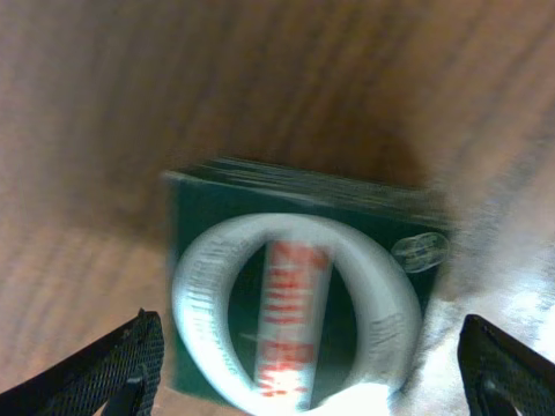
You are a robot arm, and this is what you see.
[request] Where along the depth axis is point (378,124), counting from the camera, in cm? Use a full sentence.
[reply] The range from the camera to point (378,124) is 9.7 centimeters.
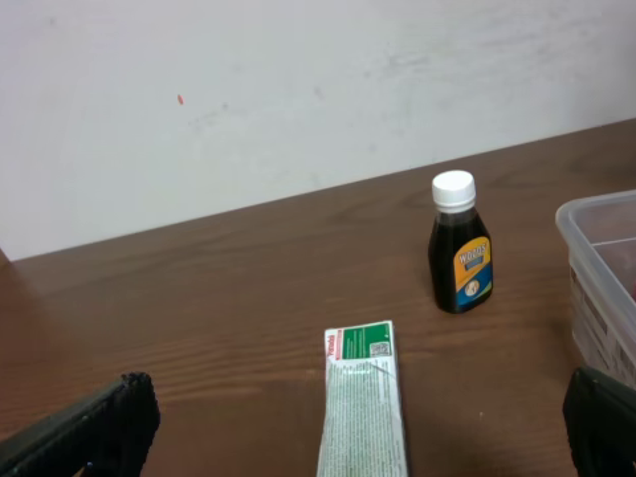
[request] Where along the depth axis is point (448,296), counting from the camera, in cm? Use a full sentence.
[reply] The range from the camera to point (448,296) is 33.2 centimeters.
